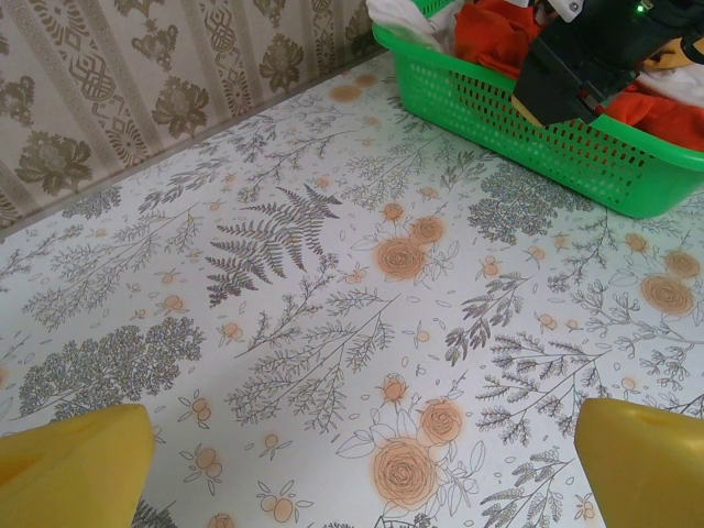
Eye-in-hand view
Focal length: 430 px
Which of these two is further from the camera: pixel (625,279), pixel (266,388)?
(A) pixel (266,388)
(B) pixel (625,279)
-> (B) pixel (625,279)
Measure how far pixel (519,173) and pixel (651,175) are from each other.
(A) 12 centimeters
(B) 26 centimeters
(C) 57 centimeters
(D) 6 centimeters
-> (A) 12 centimeters
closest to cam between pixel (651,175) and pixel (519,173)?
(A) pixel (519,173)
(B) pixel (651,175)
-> (B) pixel (651,175)
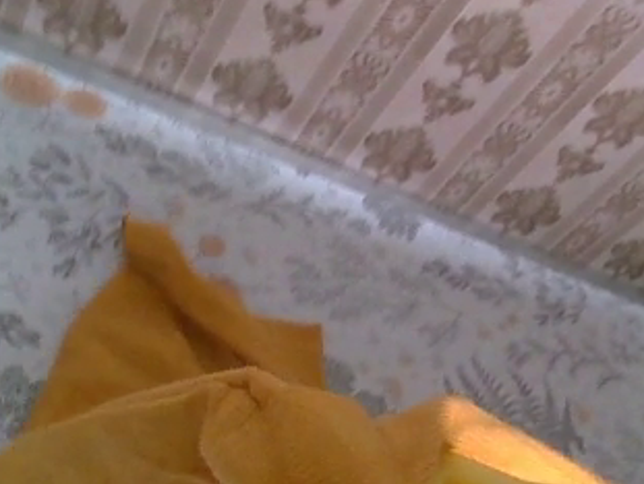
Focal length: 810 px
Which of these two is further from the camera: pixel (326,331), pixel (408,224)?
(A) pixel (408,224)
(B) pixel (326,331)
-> (A) pixel (408,224)
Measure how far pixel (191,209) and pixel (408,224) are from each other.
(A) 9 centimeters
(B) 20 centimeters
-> (B) 20 centimeters
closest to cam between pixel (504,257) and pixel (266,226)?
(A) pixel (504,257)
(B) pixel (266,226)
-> (B) pixel (266,226)
